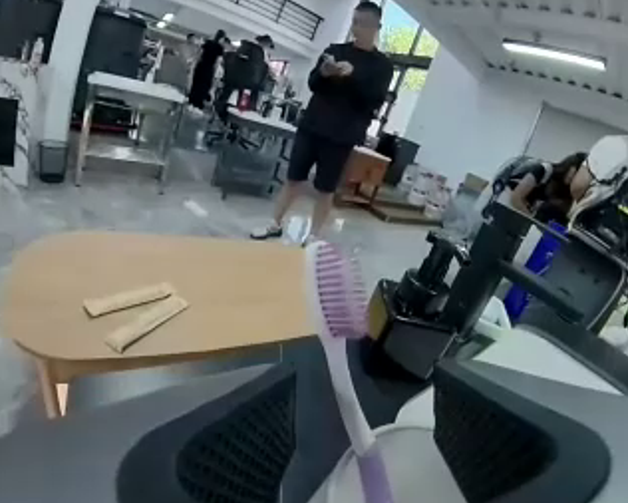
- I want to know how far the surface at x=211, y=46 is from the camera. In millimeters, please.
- 4719 mm
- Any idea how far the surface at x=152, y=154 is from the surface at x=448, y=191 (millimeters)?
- 4036 mm
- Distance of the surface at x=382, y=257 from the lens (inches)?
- 107 in
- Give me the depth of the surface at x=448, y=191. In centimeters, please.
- 435 cm
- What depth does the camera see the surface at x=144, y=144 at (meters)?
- 2.49 m
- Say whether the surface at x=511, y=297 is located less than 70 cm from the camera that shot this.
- yes
